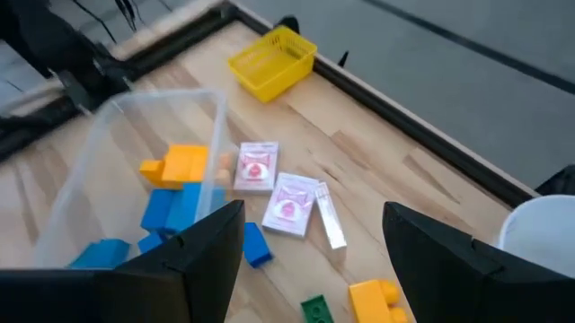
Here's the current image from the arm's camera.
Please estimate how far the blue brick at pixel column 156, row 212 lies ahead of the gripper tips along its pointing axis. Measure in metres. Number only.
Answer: 0.297
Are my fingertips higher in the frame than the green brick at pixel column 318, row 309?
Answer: yes
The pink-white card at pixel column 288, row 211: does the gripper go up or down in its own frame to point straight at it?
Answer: down
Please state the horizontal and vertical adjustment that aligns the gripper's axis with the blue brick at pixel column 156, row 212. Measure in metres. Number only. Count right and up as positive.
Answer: [-0.213, -0.173]
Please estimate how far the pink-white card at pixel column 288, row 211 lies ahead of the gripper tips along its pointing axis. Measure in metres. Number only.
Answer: 0.289
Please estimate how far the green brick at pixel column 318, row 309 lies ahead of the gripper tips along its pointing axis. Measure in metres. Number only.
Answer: 0.181
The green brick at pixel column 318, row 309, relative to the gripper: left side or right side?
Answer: right
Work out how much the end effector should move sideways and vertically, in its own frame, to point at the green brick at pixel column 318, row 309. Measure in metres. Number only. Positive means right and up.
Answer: [0.027, -0.244]
